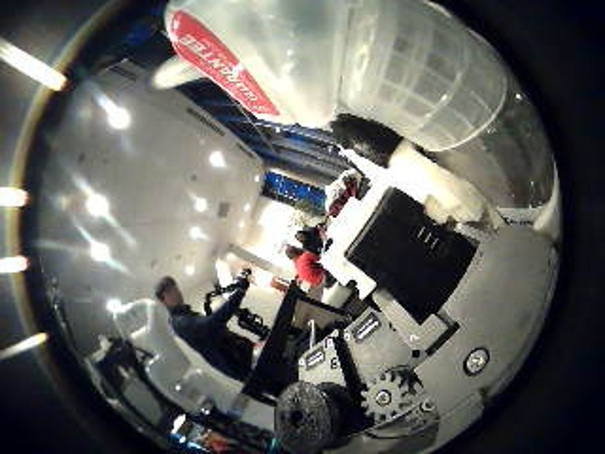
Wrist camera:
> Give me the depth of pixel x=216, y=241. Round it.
5.0m.
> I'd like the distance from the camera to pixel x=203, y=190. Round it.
3.6m.
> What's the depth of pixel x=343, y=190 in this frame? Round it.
1.3m.
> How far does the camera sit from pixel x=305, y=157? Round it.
5.0m.
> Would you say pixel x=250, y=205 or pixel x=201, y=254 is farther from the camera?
Pixel x=250, y=205.
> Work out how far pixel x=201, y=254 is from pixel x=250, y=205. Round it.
3.0m.
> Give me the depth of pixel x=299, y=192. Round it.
6.5m.
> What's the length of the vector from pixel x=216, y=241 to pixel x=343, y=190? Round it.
5.3m.
